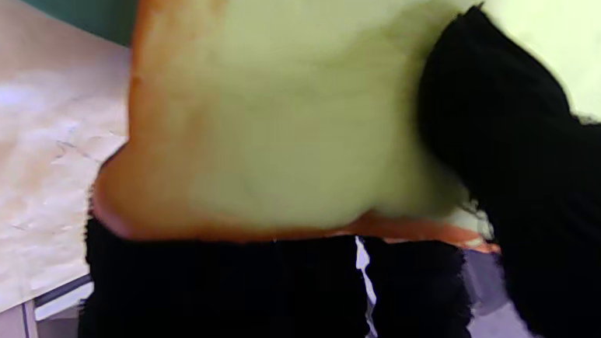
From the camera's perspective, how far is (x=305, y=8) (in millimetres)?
78

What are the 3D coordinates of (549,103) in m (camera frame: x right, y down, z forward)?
(0.040, -0.011, 0.064)

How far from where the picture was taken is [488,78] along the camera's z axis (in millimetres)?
70

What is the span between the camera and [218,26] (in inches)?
2.94

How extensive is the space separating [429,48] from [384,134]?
20 mm

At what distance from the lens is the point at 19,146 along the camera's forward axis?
0.532ft

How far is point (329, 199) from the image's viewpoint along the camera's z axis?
0.081 meters

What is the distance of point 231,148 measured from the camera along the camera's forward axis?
7.7 centimetres

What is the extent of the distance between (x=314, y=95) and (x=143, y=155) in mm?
31

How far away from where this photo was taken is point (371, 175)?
0.083 m

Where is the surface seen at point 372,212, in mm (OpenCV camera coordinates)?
(15, 9, 85)

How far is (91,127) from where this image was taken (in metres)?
0.165

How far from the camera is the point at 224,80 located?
0.250ft

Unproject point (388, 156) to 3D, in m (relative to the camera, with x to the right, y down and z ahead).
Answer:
(0.018, -0.003, 0.084)

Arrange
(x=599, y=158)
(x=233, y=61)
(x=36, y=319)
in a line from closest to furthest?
(x=599, y=158)
(x=233, y=61)
(x=36, y=319)

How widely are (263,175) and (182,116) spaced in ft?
0.056

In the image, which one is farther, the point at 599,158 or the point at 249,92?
the point at 249,92

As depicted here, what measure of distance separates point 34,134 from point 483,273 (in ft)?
0.805

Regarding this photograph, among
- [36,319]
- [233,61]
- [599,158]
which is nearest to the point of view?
[599,158]

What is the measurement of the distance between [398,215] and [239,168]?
0.034 metres

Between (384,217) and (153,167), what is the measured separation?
1.76 inches

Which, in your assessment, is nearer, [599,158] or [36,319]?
[599,158]

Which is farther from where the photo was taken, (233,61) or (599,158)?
(233,61)
